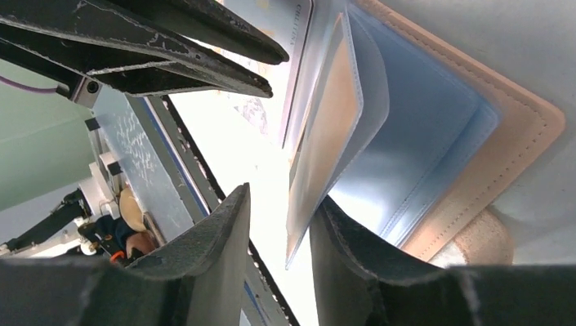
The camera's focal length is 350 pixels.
Prompt: checking depth order, pixel (x=342, y=284) or pixel (x=489, y=225) nearer the camera?
Response: pixel (x=342, y=284)

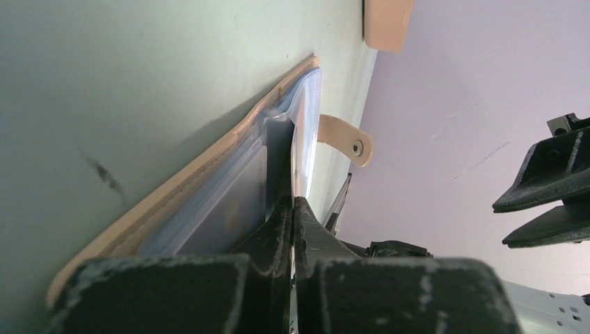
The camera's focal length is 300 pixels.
Prompt: checking depth order, pixel (x=554, y=141) or pixel (x=332, y=105) nearer the camera?
Response: pixel (x=554, y=141)

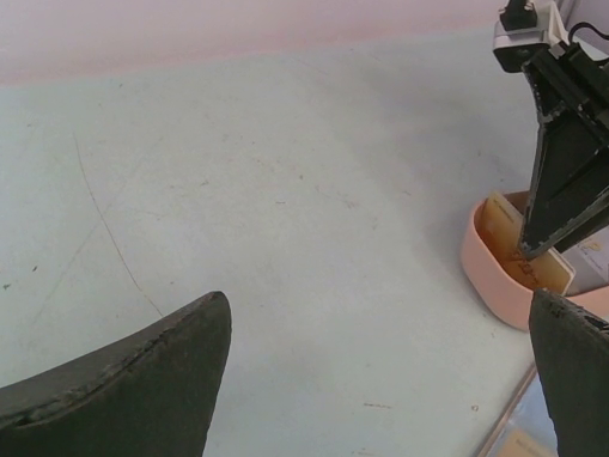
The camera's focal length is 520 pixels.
Prompt: checking depth order, pixel (x=86, y=450) or pixel (x=419, y=66) nearer the camera?
Response: pixel (x=86, y=450)

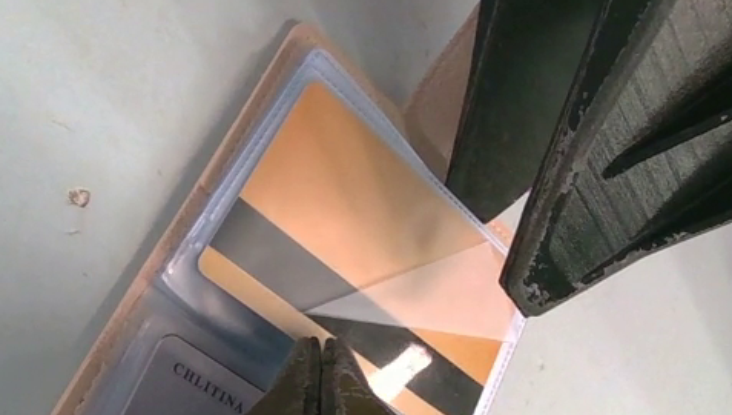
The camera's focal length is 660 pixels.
Prompt: checking depth order, pixel (x=209, y=351) or pixel (x=247, y=26) nearer the camera?
Response: pixel (x=209, y=351)

